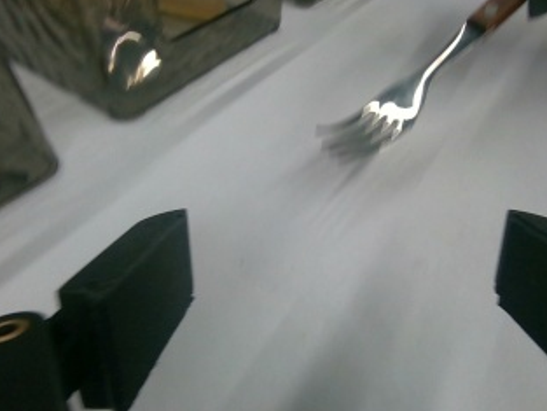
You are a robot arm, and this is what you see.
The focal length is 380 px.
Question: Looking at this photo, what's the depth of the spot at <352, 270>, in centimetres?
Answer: Looks like 16.3 cm.

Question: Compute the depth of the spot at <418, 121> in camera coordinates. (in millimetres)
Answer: It's about 231 mm away.

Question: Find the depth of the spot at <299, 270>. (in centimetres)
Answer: It's about 16.2 cm away.

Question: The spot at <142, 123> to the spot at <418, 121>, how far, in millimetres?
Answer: Just about 163 mm.

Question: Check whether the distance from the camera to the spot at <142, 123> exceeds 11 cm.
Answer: Yes.

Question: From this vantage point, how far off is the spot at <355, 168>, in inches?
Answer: Depth: 7.9 in.

